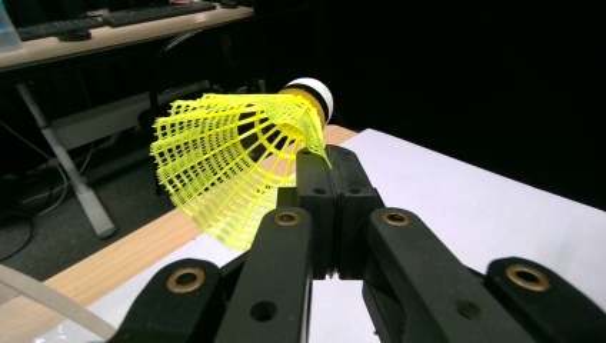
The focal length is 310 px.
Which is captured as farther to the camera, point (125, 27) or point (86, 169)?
point (86, 169)

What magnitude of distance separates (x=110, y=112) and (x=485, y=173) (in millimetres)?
1522

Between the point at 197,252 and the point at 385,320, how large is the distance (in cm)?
35.7

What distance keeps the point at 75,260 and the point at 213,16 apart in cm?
108.5

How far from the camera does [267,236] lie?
67 millimetres

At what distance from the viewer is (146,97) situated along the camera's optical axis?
4.970 ft

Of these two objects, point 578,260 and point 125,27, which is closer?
point 578,260

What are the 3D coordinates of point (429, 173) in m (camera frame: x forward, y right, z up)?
(0.503, 0.205, -0.003)

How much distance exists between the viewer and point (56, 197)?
150.1cm

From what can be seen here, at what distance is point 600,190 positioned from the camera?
802mm

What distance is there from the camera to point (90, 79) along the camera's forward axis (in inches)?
56.03

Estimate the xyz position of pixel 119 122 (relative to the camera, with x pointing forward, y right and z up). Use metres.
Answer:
(1.462, -0.872, 0.234)

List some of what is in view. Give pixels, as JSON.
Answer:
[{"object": "yellow shuttlecock", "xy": [236, 162]}]

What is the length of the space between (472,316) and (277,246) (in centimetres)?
3.6

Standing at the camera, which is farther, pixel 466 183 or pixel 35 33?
pixel 35 33

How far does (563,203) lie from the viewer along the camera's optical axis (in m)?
0.435

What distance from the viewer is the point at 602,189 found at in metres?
0.796

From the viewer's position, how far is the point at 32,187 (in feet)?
5.035
